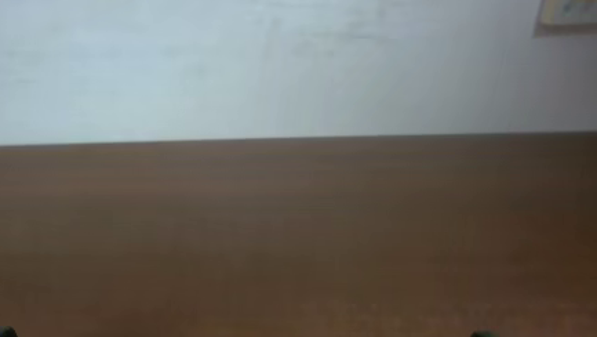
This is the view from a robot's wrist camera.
From the viewpoint, the spot at pixel x=450, y=80 is farther than the spot at pixel x=197, y=200 by approximately 14 cm.
The range offset of the spot at pixel x=386, y=156 beyond the spot at pixel x=40, y=231 is 16 cm.
The camera depth at the spot at pixel x=590, y=333 is 33 cm.
From the look of it, the spot at pixel x=259, y=148 is 60 cm from the camera.
